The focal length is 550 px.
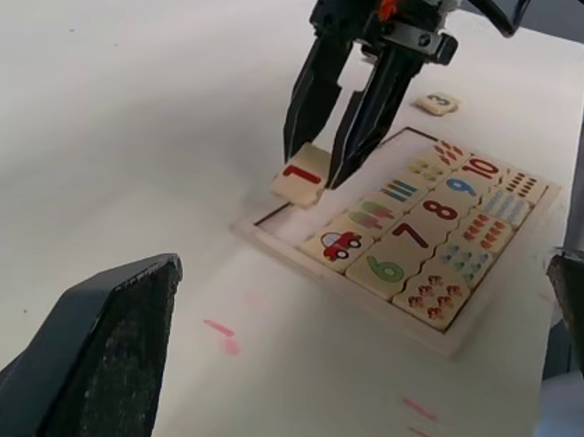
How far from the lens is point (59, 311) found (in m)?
0.07

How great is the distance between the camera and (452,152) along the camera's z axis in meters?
0.40

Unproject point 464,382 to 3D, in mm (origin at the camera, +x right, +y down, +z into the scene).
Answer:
(75, 70, 236)

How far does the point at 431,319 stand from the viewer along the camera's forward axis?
25.9 centimetres

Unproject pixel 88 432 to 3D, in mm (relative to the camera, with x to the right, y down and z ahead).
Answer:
(-23, 25, 65)

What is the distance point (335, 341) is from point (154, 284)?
16.4 centimetres

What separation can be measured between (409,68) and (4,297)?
21.5cm

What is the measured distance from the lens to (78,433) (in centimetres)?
6.2

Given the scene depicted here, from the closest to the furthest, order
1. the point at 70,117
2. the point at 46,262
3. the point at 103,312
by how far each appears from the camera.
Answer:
the point at 103,312
the point at 46,262
the point at 70,117

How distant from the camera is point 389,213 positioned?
0.32 meters

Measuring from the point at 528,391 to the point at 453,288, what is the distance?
0.06 m

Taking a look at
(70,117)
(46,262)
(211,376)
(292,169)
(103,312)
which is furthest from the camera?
(70,117)

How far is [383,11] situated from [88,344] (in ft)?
0.74

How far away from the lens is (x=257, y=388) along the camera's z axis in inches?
8.64

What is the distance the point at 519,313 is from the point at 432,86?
11.51 inches

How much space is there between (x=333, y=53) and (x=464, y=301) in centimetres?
14.6

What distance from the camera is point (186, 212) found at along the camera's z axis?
1.000 ft

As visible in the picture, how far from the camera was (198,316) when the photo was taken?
0.25m

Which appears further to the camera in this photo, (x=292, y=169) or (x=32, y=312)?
(x=292, y=169)

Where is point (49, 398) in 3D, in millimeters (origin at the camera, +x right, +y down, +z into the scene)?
(-25, 19, 59)

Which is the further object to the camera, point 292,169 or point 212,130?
point 212,130

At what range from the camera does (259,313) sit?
25.2cm

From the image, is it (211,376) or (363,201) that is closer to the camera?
(211,376)
